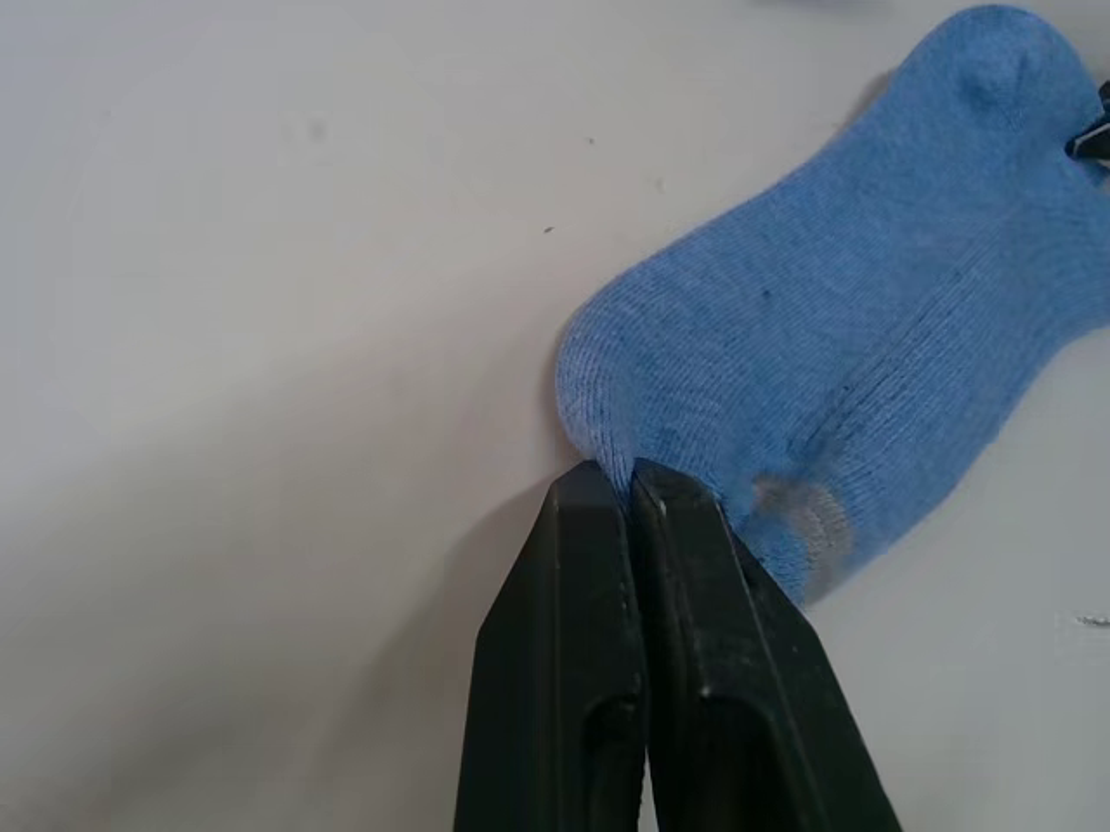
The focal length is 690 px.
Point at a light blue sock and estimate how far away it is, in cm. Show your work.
Location: (822, 354)
Edges: (776, 185), (981, 448)
Span in the image = √((981 − 776)² + (448 − 185)²) = 333 px
Actual span ≈ 6.5 cm
Depth = focal length × actual span / span in the image = 690 × 6.5 / 333 = 13.5 cm
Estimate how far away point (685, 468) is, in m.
0.104
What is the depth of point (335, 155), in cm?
11.6
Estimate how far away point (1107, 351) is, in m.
0.160
